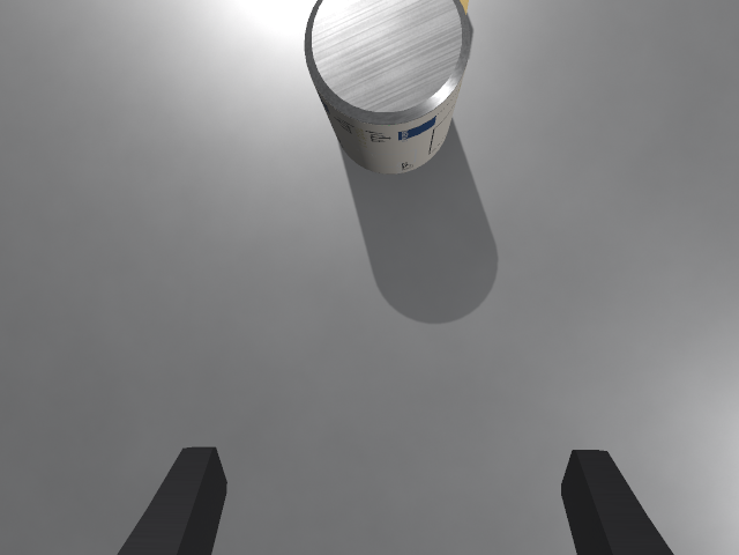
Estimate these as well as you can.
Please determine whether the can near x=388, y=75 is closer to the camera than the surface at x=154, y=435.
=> Yes.
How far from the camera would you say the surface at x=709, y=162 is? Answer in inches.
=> Roughly 13.0 in from the viewpoint.
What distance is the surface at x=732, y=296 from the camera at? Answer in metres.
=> Its depth is about 0.328 m.
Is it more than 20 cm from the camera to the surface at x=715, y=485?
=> Yes.
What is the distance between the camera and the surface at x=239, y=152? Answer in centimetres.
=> Roughly 34.9 cm from the viewpoint.
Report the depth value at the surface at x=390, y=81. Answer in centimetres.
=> Maybe 23.3 cm.
